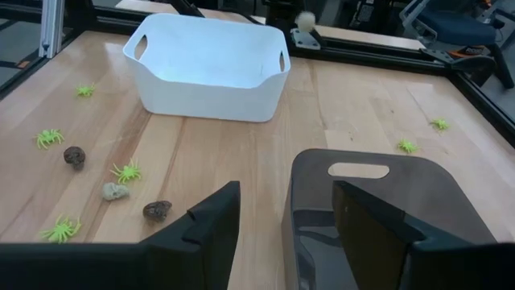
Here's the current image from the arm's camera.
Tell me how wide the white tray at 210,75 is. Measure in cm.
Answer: 18.0 centimetres
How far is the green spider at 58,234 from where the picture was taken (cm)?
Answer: 22.1 centimetres
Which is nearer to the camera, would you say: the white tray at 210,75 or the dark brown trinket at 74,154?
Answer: The dark brown trinket
